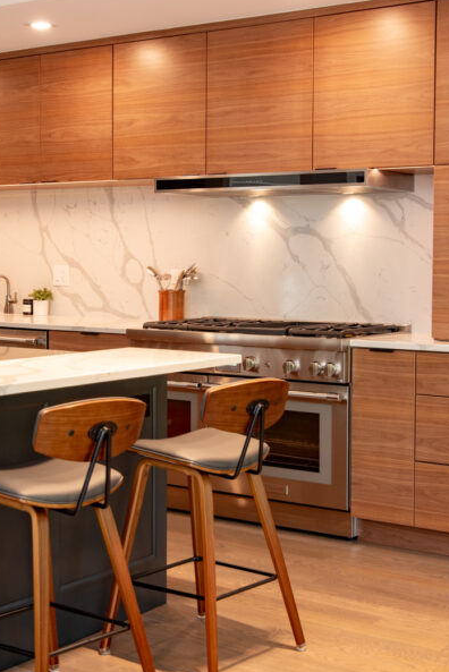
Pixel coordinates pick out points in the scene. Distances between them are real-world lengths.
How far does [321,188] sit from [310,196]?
349mm

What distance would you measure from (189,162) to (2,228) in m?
1.74

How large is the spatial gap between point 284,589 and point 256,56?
2635 millimetres

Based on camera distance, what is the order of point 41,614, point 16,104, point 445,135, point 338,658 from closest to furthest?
1. point 41,614
2. point 338,658
3. point 445,135
4. point 16,104

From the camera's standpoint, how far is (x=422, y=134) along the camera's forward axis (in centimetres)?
439

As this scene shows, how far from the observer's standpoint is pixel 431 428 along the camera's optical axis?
4.27 meters

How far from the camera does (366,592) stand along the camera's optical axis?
151 inches

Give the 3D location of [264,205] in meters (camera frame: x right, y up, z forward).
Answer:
(0.20, 0.66, 5.30)

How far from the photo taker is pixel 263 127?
4.81m

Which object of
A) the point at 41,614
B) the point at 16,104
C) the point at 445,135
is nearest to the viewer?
the point at 41,614

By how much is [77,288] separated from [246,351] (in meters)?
1.69

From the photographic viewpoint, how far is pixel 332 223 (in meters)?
5.09

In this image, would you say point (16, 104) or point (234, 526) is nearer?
point (234, 526)

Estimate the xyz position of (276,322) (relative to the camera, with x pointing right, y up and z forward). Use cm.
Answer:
(25, 7, 512)

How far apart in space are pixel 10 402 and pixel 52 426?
0.58 m

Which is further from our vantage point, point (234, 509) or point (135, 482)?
point (234, 509)

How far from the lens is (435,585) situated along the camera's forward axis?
396 cm

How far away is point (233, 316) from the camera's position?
543 cm

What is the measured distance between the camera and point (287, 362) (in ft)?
15.0

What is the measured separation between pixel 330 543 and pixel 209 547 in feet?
5.63

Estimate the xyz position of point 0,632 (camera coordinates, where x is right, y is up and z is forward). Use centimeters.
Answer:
(-66, -88, 302)

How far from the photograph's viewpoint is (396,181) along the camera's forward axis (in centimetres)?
473

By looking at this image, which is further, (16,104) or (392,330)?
(16,104)
